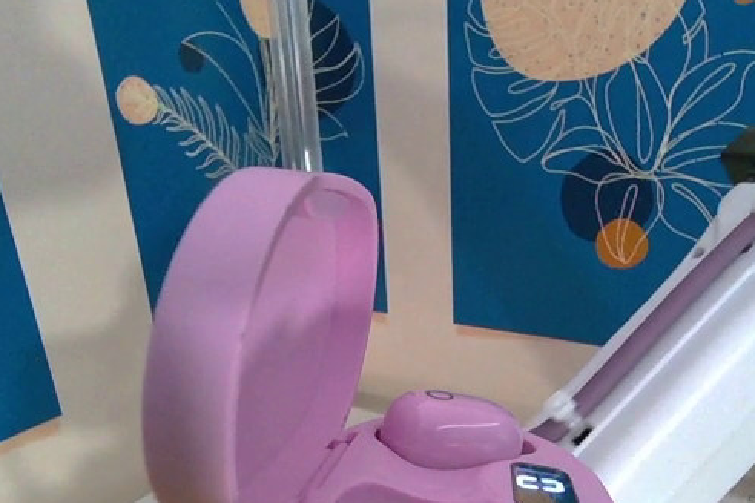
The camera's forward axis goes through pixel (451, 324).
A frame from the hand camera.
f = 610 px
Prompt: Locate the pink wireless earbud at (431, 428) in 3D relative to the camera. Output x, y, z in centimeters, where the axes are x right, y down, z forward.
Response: (-0.3, 1.4, 7.8)

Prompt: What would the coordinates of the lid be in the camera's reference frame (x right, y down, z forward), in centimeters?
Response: (-2.3, 1.4, 7.4)

